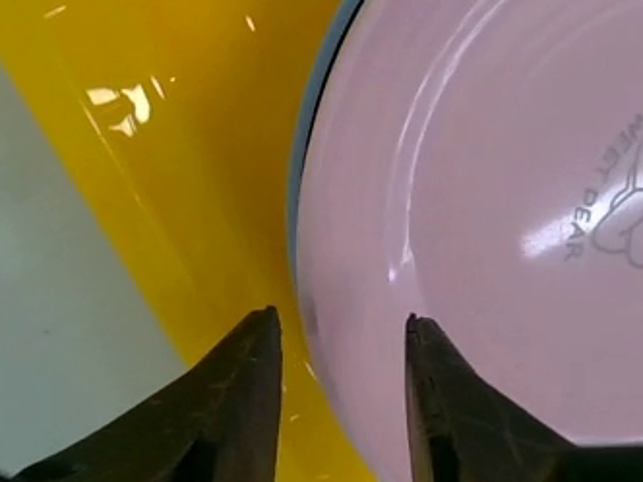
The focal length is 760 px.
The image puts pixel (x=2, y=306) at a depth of 230 mm.
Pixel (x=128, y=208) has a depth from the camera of 221 mm.
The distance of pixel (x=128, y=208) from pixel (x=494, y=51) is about 112 mm.
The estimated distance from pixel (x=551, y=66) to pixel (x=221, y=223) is 103 mm.
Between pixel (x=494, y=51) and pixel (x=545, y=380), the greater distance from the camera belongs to pixel (x=545, y=380).
